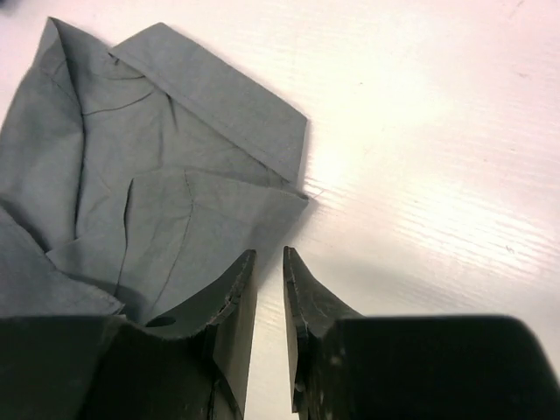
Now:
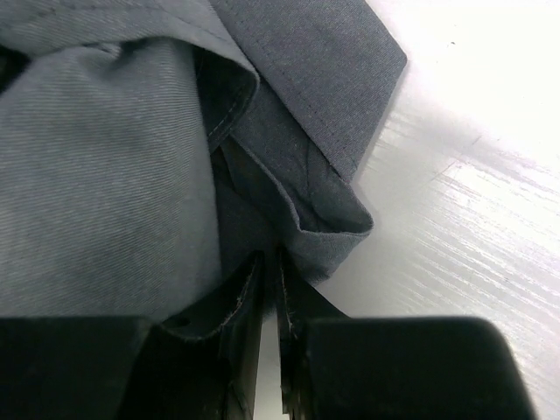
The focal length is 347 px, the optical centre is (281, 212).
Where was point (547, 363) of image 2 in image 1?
on the gripper
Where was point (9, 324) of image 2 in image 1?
on the gripper
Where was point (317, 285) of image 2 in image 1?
on the gripper
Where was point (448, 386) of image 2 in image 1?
on the gripper
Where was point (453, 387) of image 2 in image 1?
on the gripper
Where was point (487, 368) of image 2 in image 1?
on the gripper
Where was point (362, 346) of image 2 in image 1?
on the gripper
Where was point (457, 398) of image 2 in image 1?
on the gripper
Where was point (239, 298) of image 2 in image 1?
on the gripper
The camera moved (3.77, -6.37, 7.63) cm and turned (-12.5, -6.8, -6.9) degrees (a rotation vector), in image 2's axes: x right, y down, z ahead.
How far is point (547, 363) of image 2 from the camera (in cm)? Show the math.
In image 1: it moves with the camera, so can't triangulate
Depth ≈ 3.1 cm
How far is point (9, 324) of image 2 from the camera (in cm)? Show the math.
In image 1: it moves with the camera, so can't triangulate
Depth ≈ 3.4 cm
